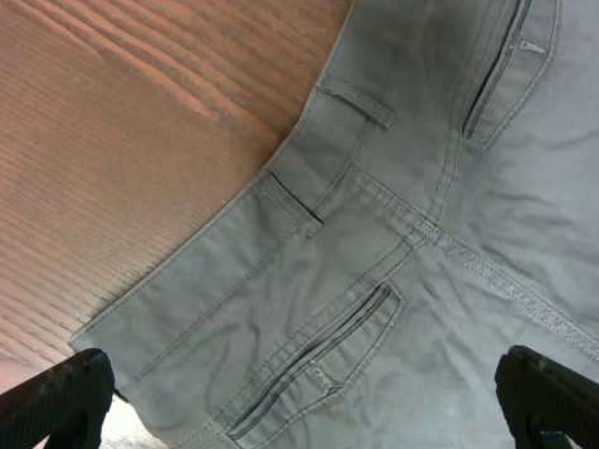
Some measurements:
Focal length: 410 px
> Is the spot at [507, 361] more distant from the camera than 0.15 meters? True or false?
false
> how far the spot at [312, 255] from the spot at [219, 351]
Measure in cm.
roughly 8.3 centimeters
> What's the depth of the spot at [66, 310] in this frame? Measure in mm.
roughly 245 millimeters
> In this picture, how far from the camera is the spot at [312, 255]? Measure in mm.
roughly 262 millimeters
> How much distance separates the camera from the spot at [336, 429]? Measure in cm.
roughly 26.2 centimeters
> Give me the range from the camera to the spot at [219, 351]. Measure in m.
roughly 0.255 meters
